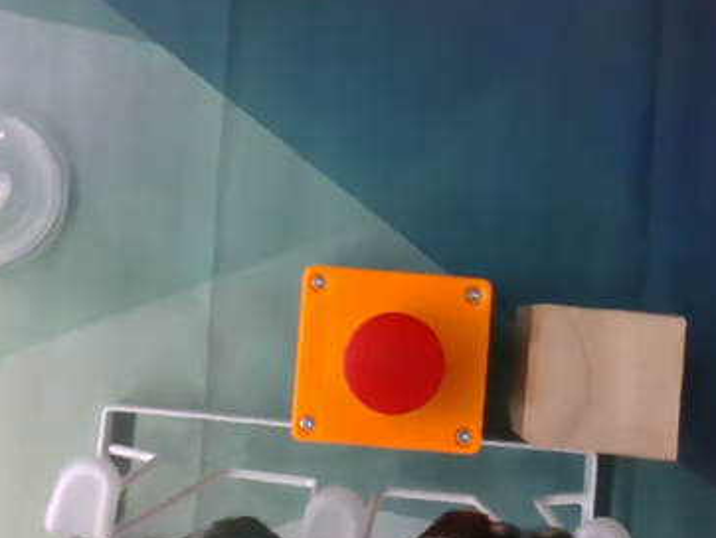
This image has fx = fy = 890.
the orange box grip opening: 0.076 meters
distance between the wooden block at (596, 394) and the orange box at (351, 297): 0.111 meters
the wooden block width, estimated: 0.066 meters
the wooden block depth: 0.374 meters
